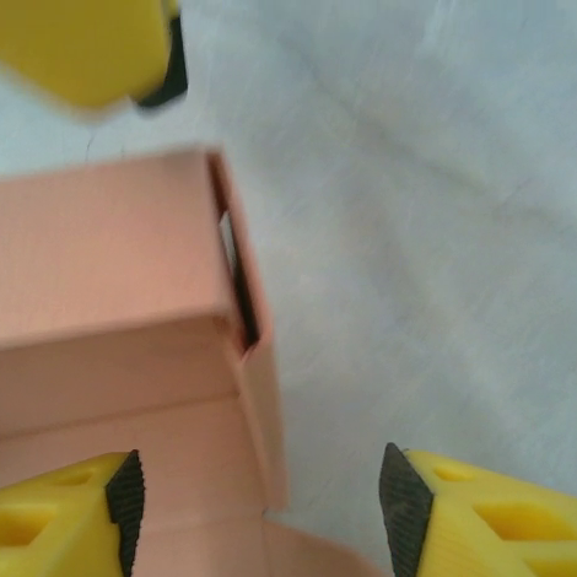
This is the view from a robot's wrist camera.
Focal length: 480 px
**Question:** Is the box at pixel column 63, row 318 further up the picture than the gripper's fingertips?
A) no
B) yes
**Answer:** B

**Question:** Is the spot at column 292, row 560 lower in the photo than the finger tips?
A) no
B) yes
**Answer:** B

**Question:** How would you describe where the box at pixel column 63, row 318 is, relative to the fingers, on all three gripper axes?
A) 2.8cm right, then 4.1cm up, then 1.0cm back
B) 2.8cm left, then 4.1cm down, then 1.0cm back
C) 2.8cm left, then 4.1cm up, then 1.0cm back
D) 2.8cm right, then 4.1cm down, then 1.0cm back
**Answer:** C

